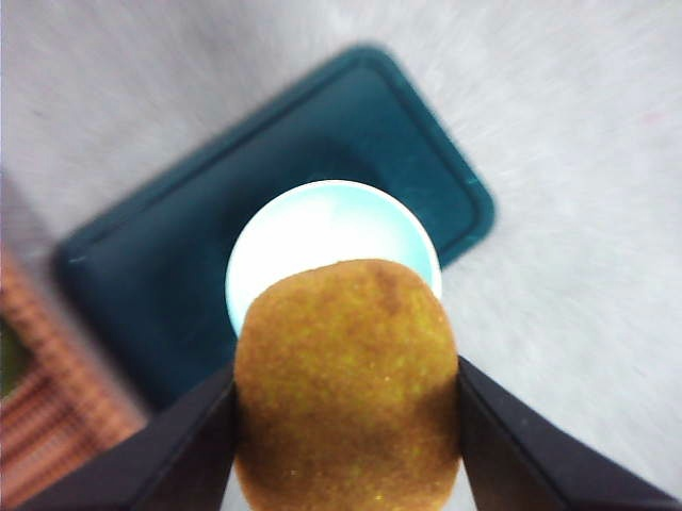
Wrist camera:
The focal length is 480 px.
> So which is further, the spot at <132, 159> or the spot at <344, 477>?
the spot at <132, 159>
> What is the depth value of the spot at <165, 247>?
32.4 centimeters
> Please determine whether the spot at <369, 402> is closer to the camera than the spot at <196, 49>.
yes
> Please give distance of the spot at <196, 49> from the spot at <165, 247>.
14.0 centimeters
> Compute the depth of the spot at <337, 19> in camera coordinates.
34.8 centimeters
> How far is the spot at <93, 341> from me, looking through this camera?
31.1 centimeters
